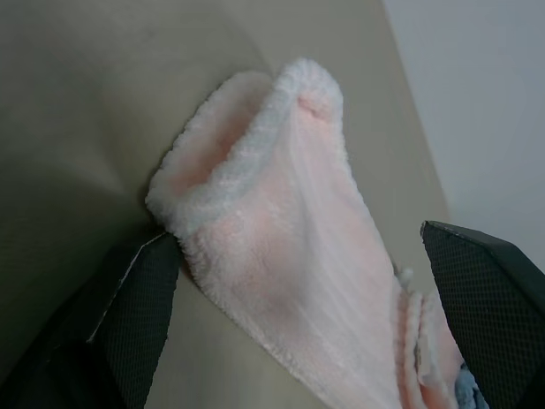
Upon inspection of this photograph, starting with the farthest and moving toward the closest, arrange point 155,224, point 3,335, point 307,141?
point 307,141 → point 155,224 → point 3,335

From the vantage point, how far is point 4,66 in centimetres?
6.7

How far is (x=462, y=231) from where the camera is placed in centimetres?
8.7

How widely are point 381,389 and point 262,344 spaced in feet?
0.38

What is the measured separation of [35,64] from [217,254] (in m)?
0.06

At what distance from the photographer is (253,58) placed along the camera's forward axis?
0.500 feet

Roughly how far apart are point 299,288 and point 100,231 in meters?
0.08

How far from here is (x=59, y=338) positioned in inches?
2.19

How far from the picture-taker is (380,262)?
0.22m

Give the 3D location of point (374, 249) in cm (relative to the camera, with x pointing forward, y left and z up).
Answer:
(21.5, -6.3, -2.8)

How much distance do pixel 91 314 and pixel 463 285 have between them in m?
0.08

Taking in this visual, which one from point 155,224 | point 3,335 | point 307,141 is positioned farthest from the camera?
point 307,141

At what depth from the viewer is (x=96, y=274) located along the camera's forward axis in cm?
6.6

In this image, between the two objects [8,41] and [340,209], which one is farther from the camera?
[340,209]

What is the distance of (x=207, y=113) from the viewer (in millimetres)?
110

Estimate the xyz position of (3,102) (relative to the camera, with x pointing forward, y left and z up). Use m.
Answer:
(0.067, 0.052, 0.020)

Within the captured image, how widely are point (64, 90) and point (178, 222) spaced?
0.04 m

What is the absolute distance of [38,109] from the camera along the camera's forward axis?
0.236 feet

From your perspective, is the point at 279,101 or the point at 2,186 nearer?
the point at 2,186

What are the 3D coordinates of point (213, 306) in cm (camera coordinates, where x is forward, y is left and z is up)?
(10.4, 1.8, -3.0)

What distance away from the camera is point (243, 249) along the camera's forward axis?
107 mm

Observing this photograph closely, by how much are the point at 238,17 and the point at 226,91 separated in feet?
0.16

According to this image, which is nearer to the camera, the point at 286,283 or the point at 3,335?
the point at 3,335
